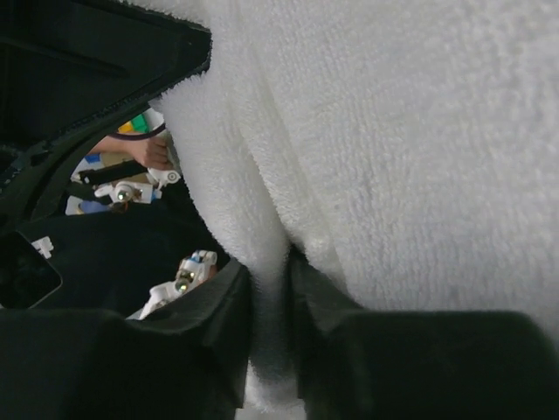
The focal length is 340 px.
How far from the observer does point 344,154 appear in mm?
89

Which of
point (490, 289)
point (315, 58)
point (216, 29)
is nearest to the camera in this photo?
point (490, 289)

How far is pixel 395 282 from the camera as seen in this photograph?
0.280 feet

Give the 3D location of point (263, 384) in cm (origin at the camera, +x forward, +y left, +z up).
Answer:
(12.4, 0.8, -6.4)

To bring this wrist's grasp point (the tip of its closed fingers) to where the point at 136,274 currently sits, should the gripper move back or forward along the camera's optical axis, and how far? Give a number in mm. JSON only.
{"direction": "forward", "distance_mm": 826}

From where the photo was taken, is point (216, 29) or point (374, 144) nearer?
point (374, 144)

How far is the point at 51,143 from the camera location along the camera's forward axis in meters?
0.127

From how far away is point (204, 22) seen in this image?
0.126m

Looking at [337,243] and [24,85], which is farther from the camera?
[24,85]

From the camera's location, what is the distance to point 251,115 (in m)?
0.112

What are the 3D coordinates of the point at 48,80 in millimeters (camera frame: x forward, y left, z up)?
(127, 89, 48)

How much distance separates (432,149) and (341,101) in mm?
28

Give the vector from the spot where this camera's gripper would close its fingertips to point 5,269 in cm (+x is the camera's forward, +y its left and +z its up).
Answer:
(2.2, 13.6, -1.2)

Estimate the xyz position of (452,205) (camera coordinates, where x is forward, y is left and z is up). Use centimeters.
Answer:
(6.4, -3.1, 0.1)

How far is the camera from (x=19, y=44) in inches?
4.81

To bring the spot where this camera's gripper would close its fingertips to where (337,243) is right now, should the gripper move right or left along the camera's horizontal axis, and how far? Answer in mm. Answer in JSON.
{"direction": "right", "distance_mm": 20}

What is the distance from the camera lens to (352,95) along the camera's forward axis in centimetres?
8.3

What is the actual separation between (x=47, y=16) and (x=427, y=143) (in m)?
0.138

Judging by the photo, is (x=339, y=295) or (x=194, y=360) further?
(x=339, y=295)

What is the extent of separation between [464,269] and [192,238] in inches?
41.30

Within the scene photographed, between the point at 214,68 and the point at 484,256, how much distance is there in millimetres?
107

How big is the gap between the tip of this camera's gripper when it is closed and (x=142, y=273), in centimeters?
94.3

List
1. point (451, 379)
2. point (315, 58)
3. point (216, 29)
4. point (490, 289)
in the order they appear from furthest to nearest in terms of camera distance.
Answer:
point (216, 29) > point (315, 58) > point (490, 289) > point (451, 379)

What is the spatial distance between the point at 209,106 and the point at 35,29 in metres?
0.069

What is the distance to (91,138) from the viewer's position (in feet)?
0.479

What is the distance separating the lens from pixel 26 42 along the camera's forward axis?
0.403ft

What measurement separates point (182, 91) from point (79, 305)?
943mm
